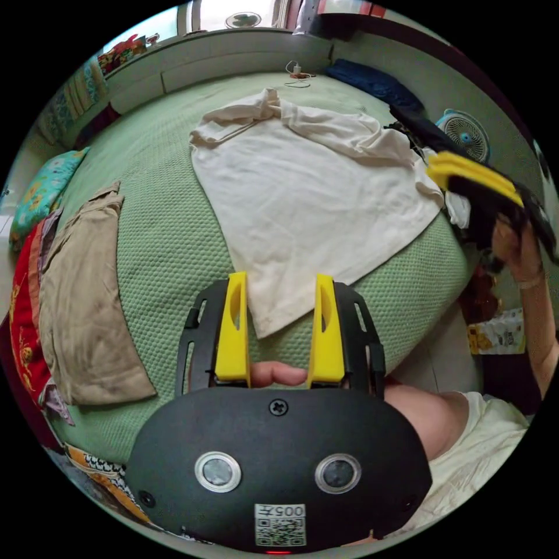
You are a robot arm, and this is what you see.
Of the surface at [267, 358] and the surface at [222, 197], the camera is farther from the surface at [222, 197].
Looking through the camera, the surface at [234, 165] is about 25.1 centimeters away.
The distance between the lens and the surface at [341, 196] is 25.4 centimeters.
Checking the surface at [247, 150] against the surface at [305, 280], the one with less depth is the surface at [305, 280].
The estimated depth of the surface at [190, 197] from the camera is 23.3 centimeters.
